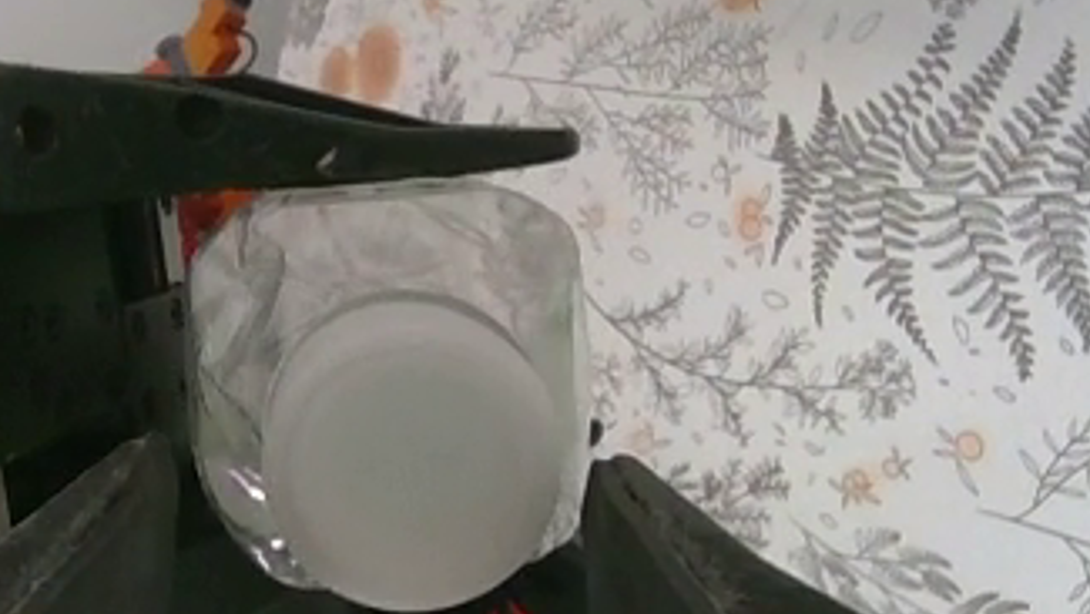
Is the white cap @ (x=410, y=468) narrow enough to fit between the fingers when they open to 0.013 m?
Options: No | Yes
No

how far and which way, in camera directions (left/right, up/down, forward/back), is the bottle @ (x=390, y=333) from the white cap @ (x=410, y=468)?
left: 0.002 m, up: 0.014 m, back: 0.001 m

